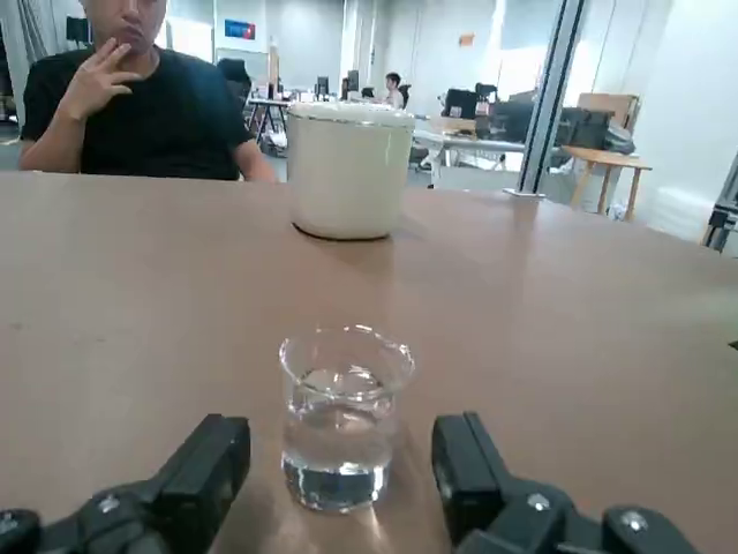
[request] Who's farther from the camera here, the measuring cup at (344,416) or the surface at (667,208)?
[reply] The surface at (667,208)
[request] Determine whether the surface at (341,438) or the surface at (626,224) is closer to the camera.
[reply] The surface at (341,438)
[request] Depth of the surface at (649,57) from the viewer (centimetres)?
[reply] 396.4 cm
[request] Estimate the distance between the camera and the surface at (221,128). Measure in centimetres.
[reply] 116.0 cm
